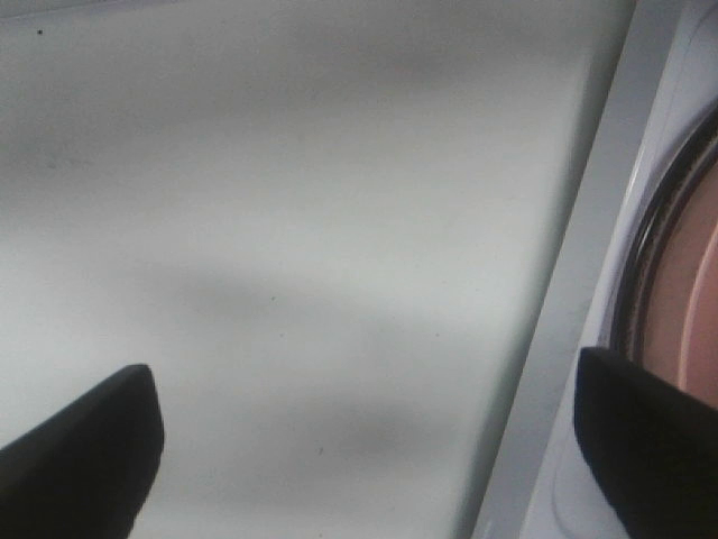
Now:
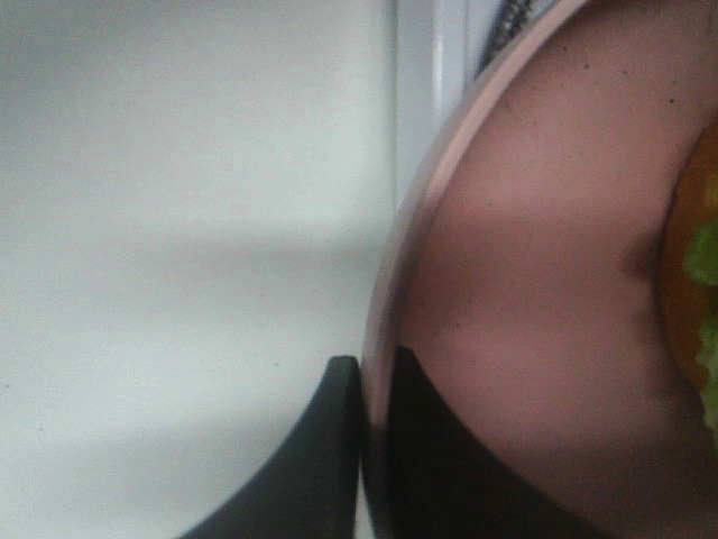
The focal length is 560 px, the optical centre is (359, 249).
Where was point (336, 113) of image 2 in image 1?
[532, 167]
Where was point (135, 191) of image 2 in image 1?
[395, 183]
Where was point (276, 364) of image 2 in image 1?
[444, 330]
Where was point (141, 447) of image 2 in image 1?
[343, 363]
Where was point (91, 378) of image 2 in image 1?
[328, 304]
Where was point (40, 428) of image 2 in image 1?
[287, 329]
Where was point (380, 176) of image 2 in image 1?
[548, 218]
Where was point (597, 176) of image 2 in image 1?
out of view
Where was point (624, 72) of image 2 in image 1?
out of view
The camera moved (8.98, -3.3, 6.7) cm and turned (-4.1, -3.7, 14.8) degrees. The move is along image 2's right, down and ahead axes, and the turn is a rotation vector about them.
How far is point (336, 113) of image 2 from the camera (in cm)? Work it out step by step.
Same point in image 1: (532, 167)
Lens distortion: small
Without the rotation = (532, 167) rotated by (4.1, 3.7, -14.8) degrees = (542, 76)
Disparity in x = 542 - 336 = 206 px
Pixels from centre = 542 - 359 = 183 px
Depth = (focal length · move right - pixels from centre · move ahead) / disparity = (560 · 8.98 - 183 · 6.7) / 206 = (5028.8 - 1226.1) / 206 = 3802.7 / 206 = 18.5 cm
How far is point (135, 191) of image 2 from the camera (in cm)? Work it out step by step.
Same point in image 1: (395, 183)
Lens distortion: small
Without the rotation = (395, 183) rotated by (4.1, 3.7, -14.8) degrees = (408, 130)
Disparity in x = 408 - 135 = 273 px
Pixels from centre = 408 - 359 = 49 px
Depth = (focal length · move right - pixels from centre · move ahead) / disparity = (560 · 8.98 - 49 · 6.7) / 273 = (5028.8 - 328.3) / 273 = 4700.5 / 273 = 17.2 cm
